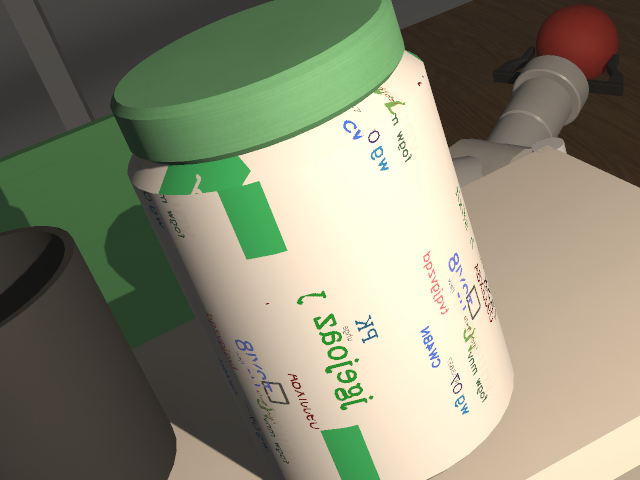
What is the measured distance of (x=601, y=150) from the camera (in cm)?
310.9

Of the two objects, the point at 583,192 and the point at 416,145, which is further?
the point at 583,192

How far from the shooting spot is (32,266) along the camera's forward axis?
0.31 m

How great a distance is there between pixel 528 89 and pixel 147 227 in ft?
1.88

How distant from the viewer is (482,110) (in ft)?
12.20

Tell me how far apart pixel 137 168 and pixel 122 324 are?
3.615ft

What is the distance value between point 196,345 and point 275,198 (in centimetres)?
16.5

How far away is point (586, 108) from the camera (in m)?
3.42

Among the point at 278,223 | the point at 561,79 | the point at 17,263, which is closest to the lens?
the point at 278,223

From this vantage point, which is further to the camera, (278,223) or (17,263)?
(17,263)

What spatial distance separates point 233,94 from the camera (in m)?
0.20

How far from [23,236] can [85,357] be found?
5.8cm

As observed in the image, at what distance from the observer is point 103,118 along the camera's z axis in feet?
3.91

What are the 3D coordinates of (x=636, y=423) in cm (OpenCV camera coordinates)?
(8.6, 5.0, 25.5)

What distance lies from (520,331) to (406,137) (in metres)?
0.11

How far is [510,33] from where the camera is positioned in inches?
172.47

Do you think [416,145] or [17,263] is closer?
[416,145]

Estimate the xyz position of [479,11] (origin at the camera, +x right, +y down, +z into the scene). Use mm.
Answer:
(822, -1178, 4821)

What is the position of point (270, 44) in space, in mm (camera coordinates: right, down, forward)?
(-12, -47, 226)

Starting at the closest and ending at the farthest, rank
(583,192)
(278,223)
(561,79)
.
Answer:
(278,223) → (583,192) → (561,79)

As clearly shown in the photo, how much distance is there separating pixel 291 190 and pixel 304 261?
0.72 inches

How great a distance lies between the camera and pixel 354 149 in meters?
0.21

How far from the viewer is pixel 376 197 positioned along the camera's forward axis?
21.7 centimetres
